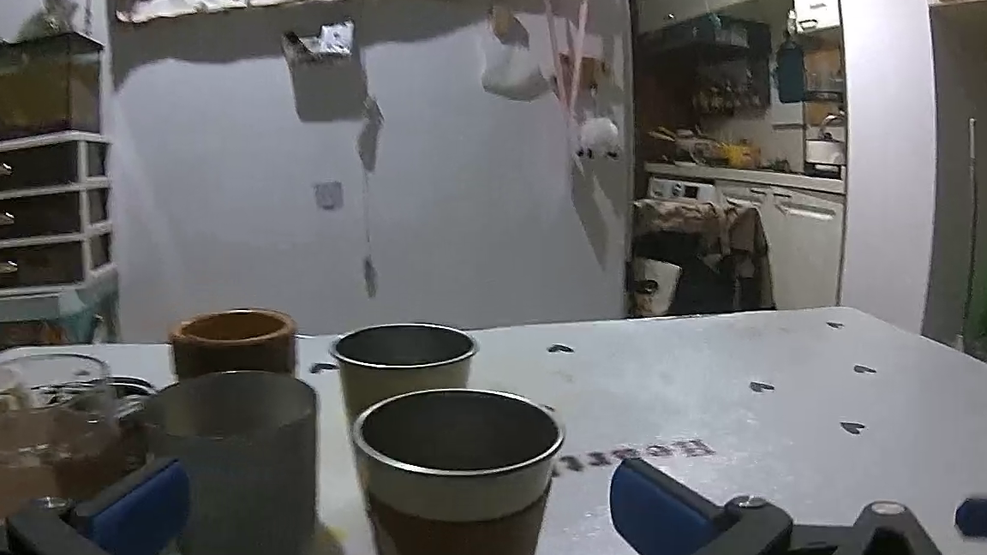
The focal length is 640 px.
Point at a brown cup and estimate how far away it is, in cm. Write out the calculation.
Position in the image: (270, 340)
Opposite edges: (172, 346), (295, 339)
Apparent span = √((295 − 172)² + (346 − 339)²) = 123 px
True span ≈ 6.6 cm
Distance = focal length × true span ÷ apparent span = 640 × 6.6 ÷ 123 = 34.3 cm
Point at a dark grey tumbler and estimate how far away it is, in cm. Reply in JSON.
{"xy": [255, 475], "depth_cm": 23.5}
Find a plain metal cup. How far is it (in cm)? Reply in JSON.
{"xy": [369, 375], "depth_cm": 33.0}
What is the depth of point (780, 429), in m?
0.450
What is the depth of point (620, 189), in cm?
134.2
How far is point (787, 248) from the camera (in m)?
2.120
